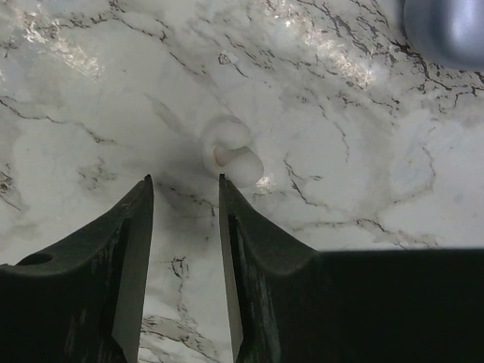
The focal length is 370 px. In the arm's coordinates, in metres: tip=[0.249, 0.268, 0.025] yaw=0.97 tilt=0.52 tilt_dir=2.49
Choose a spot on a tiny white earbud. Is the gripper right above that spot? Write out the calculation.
Tiny white earbud: at (229, 157)
Spot straight below the gripper: (185, 176)
Offset right in the picture ≈ 0.020 m
Offset up in the picture ≈ 0.009 m
Picture right, in the arm's axes = (cos(yaw), sin(yaw)) = (cos(0.97), sin(0.97)) = (0.565, 0.825)
Picture up, in the arm's axes = (-sin(yaw), cos(yaw)) = (-0.825, 0.565)
Move = offset right × picture right + offset up × picture up = 0.020 × (0.565, 0.825) + 0.009 × (-0.825, 0.565) = (0.004, 0.022) m
Target = tip + move = (0.249, 0.268) + (0.004, 0.022) = (0.253, 0.290) m
Distance to move = √(0.004² + 0.022²) = 0.022 m
Lined up (within 0.02 m)? 0.022 ≥ 0.02, so no
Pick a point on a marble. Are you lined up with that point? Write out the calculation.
Marble: at (73, 47)
Spot straight below the gripper: (185, 176)
Offset right in the picture ≈ -0.041 m
Offset up in the picture ≈ 0.056 m
Picture right, in the arm's axes = (cos(yaw), sin(yaw)) = (cos(0.97), sin(0.97)) = (0.565, 0.825)
Picture up, in the arm's axes = (-sin(yaw), cos(yaw)) = (-0.825, 0.565)
Move = offset right × picture right + offset up × picture up = -0.041 × (0.565, 0.825) + 0.056 × (-0.825, 0.565) = (-0.069, -0.002) m
Target = tip + move = (0.249, 0.268) + (-0.069, -0.002) = (0.180, 0.266) m
Distance to move = √((-0.069)² + (-0.002)²) = 0.069 m
Lined up (within 0.02 m)? 0.069 ≥ 0.02, so no
